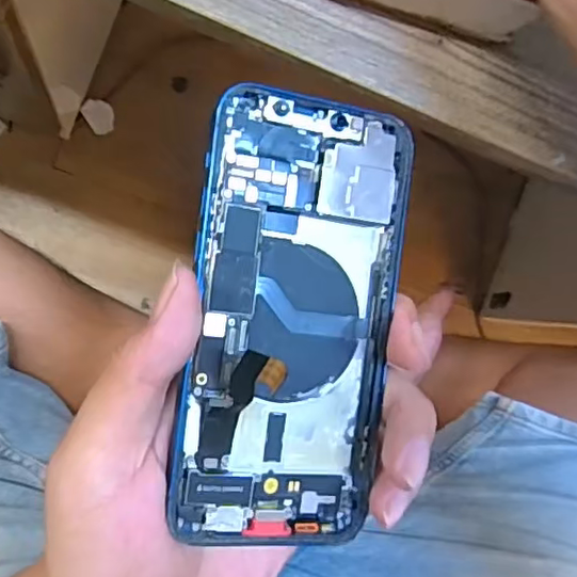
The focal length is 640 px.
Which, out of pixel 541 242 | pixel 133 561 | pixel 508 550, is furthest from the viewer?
pixel 541 242

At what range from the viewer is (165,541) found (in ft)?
0.64

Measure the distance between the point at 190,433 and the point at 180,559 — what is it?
40 mm

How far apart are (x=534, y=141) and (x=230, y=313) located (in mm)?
168

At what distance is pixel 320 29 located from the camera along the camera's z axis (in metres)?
0.27

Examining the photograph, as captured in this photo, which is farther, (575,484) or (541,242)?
(541,242)

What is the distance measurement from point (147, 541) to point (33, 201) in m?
0.89

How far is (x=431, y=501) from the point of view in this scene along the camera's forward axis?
49.8cm

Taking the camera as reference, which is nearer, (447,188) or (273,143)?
(273,143)

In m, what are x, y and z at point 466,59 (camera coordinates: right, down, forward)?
(0.074, -0.097, 0.283)

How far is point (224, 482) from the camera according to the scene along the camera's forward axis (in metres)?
0.21

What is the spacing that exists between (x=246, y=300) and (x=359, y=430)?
6.3 cm

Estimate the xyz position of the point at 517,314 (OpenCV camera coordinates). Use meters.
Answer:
(0.363, 0.041, 1.080)

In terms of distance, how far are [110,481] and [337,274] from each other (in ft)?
0.33

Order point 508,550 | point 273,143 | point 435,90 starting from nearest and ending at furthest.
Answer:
1. point 273,143
2. point 435,90
3. point 508,550

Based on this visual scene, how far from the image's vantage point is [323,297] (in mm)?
223

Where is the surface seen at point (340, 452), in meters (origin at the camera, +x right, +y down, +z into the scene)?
(0.017, 0.057, 0.227)

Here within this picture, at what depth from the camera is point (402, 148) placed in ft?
0.74

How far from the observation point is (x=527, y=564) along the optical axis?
474 millimetres

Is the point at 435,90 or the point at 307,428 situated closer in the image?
the point at 307,428

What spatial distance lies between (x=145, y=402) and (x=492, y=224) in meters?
1.02

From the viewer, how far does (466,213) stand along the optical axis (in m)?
1.15

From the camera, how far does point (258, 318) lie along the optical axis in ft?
0.70
